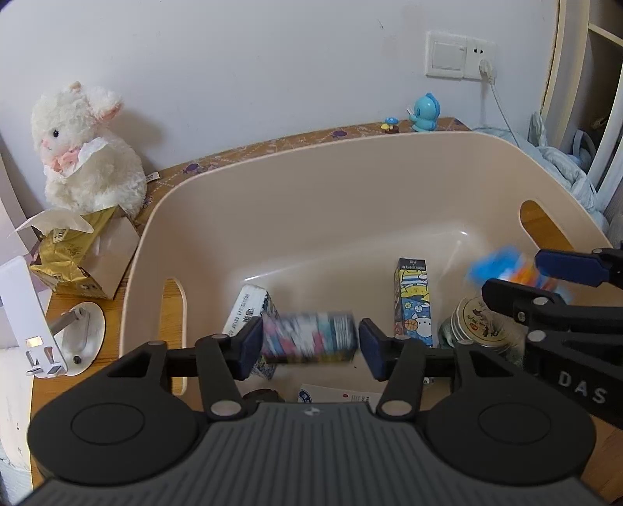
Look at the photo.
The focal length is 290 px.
Tell me the distance from the viewpoint to the point at (289,67).
=> Maybe 0.373 meters.
how far apart the point at (214,146) and the point at (289,67)
=> Looks like 0.177 meters.
dist the point at (501,306) to the point at (270,87)?
=> 0.419 meters or so.
Is the point at (398,407) less than 0.09 meters out from the lens?
=> yes
Is the point at (501,306) further away from the camera than the point at (411,73)?
=> no
how far away is the point at (400,23) from the camera in this shot
=> Close to 0.341 meters.
Give the depth of the point at (214,146) relative to the camera.
=> It's 0.439 meters away.
